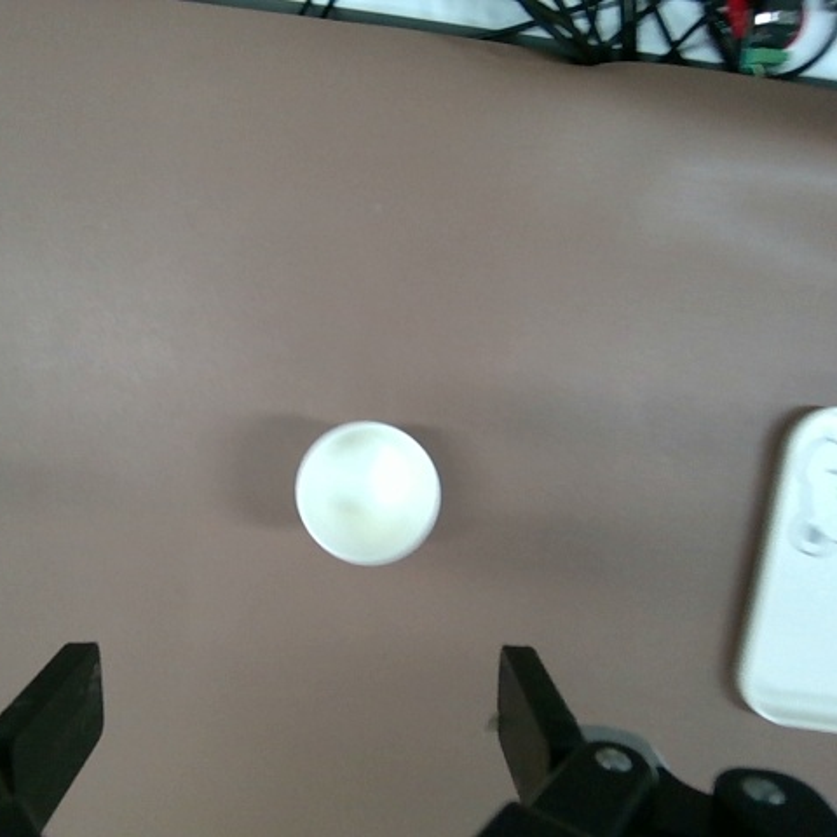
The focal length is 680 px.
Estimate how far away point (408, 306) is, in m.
0.447
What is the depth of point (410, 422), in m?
0.452
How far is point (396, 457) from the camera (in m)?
0.375
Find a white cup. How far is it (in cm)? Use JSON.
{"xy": [368, 487], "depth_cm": 37.7}
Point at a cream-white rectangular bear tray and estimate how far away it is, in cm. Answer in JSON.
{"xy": [818, 640], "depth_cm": 46.8}
